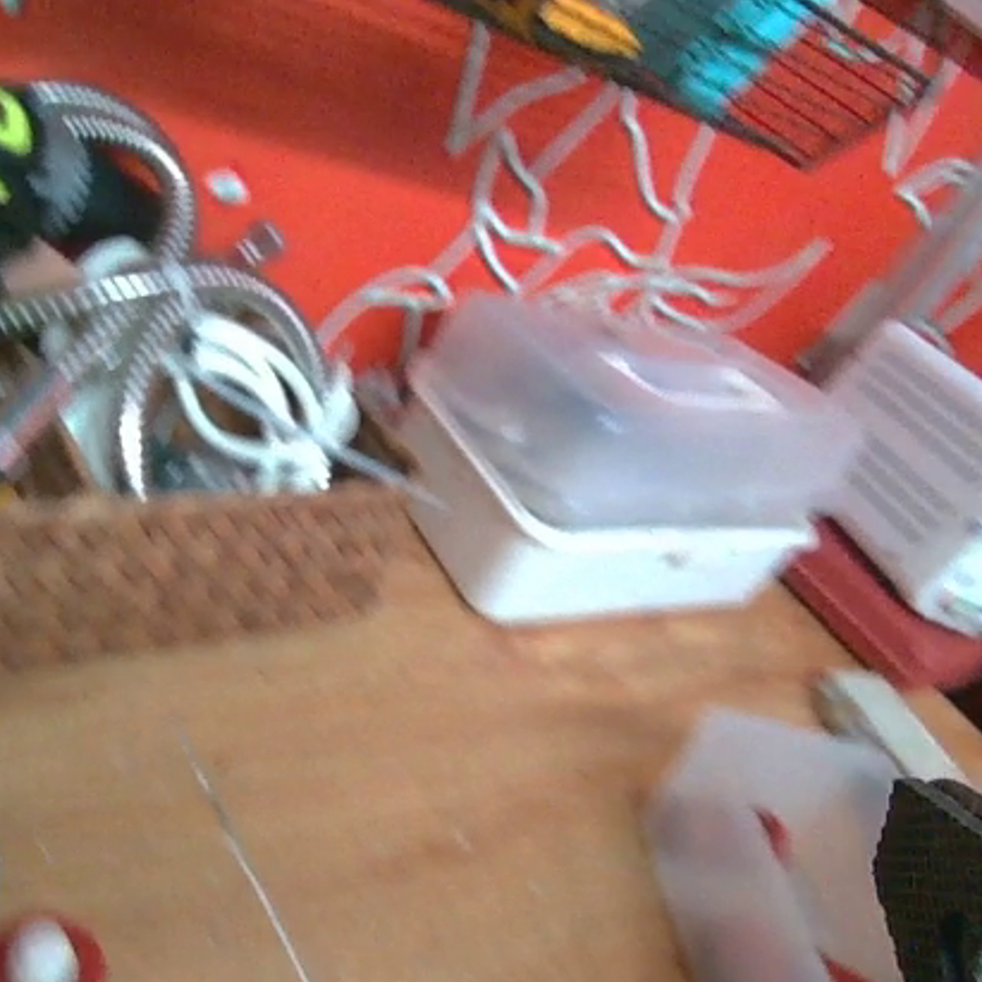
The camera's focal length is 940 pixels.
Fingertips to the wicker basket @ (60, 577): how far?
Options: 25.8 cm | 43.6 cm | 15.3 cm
25.8 cm
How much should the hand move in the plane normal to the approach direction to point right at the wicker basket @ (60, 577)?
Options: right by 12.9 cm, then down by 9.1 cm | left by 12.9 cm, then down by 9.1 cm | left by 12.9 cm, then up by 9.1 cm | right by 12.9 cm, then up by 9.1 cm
left by 12.9 cm, then down by 9.1 cm
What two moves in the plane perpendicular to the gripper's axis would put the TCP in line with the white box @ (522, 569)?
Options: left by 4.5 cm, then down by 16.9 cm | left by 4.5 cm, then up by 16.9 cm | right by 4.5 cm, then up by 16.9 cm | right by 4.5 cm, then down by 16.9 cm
right by 4.5 cm, then down by 16.9 cm
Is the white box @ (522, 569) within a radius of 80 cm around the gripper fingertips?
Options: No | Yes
Yes
